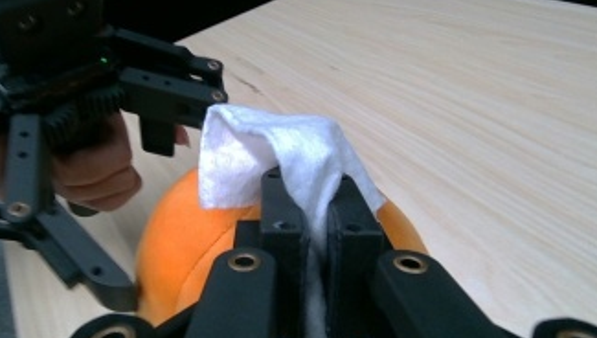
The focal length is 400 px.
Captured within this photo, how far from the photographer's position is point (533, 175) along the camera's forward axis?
11.19 inches

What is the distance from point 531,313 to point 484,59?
26.3 centimetres

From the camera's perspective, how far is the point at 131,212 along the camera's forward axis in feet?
0.995

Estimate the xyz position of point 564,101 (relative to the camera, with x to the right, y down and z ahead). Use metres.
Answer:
(0.212, -0.054, 0.338)

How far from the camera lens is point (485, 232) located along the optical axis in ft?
0.835

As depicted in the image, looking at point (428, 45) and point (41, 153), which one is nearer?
point (41, 153)

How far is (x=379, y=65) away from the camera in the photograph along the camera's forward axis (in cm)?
41.8

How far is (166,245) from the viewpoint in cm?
10.6

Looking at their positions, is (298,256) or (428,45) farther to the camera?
(428,45)

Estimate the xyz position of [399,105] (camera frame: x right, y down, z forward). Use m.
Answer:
(0.088, -0.056, 0.362)

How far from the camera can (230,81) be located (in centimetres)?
43.5

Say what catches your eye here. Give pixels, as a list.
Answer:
- wipe (270, 144)

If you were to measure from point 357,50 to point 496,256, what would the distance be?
0.278m

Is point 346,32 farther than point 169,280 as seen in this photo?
Yes

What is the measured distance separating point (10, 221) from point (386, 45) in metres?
0.406

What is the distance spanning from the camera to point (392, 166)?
1.005 ft

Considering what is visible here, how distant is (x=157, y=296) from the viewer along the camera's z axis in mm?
106

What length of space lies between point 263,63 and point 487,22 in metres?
0.250
